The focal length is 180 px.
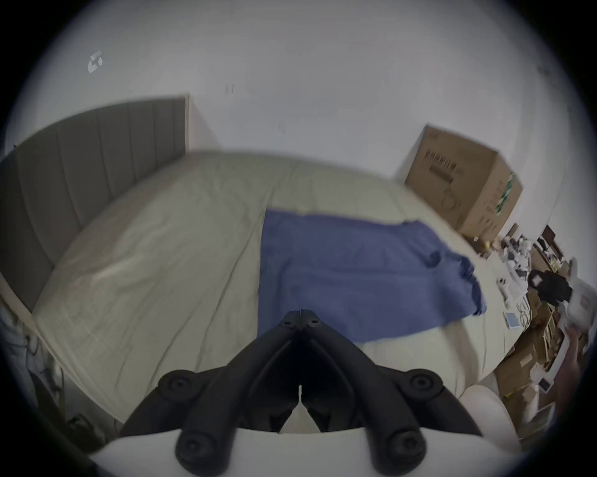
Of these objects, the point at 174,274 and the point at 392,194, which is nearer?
the point at 174,274

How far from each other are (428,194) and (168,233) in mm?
1269

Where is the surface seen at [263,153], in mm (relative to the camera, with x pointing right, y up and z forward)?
(-213, 519, 975)

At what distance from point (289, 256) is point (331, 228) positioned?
162 mm

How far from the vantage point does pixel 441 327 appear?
0.827ft

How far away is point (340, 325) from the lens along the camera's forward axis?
0.790 ft

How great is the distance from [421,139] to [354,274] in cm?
122.5

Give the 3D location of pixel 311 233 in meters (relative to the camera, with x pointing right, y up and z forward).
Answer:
(0.030, 0.014, 0.414)

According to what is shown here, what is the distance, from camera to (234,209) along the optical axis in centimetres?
44.3

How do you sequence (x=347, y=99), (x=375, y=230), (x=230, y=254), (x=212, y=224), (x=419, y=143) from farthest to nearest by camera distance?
1. (x=419, y=143)
2. (x=347, y=99)
3. (x=375, y=230)
4. (x=212, y=224)
5. (x=230, y=254)

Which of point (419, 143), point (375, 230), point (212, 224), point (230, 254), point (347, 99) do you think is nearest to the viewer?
point (230, 254)

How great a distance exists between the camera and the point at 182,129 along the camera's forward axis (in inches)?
28.68

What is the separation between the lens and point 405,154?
3.266ft

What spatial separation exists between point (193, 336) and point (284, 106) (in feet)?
3.527

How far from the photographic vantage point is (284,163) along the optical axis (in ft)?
2.869

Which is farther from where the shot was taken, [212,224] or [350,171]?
[350,171]

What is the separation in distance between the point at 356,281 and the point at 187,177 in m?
0.684

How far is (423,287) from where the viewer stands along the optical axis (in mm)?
333

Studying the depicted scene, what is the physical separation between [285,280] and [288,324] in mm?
203

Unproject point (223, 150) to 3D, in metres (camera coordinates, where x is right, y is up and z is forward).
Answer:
(-0.464, 0.546, 0.934)

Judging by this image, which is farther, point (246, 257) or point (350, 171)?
point (350, 171)

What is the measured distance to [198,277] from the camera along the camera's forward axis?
0.263m

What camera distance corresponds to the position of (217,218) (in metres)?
0.400
